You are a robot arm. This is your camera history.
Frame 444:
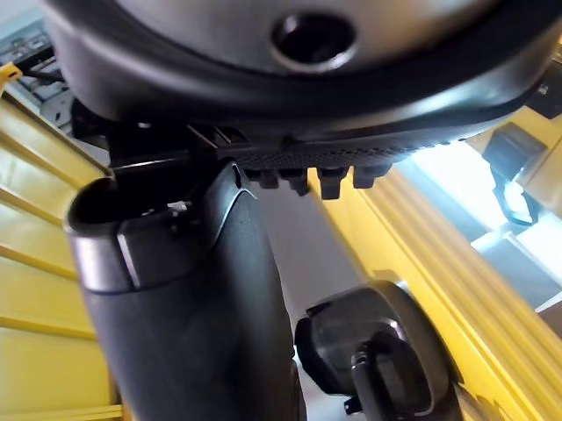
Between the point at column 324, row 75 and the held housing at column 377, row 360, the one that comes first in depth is the point at column 324, row 75.
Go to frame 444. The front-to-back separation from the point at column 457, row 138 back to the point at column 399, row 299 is 20.7 cm.
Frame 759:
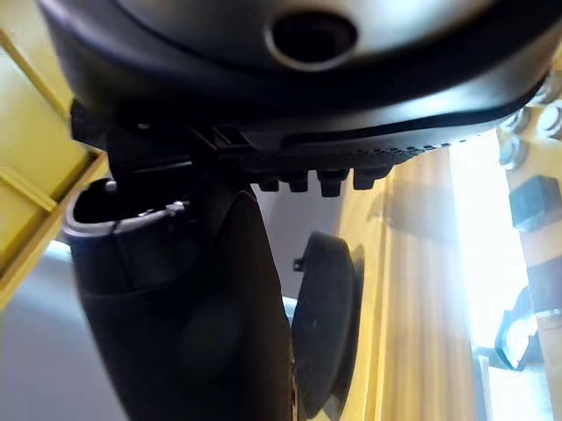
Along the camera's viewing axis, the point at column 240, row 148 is 6.5 cm out.
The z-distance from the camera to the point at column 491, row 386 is 12.5 cm.
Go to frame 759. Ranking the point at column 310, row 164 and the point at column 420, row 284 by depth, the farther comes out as the point at column 420, row 284.
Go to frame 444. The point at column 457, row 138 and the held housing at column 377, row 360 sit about 26.8 cm from each other.
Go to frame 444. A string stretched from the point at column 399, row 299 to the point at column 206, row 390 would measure 25.6 cm.
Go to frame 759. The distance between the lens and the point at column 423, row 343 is 12.2 cm.
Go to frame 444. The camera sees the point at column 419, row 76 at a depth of 5.1 cm.
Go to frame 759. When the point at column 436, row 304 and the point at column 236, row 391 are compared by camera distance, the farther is the point at column 436, row 304.
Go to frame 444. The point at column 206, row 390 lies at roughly 5.8 cm from the camera.
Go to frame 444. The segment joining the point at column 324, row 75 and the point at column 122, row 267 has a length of 5.3 cm.
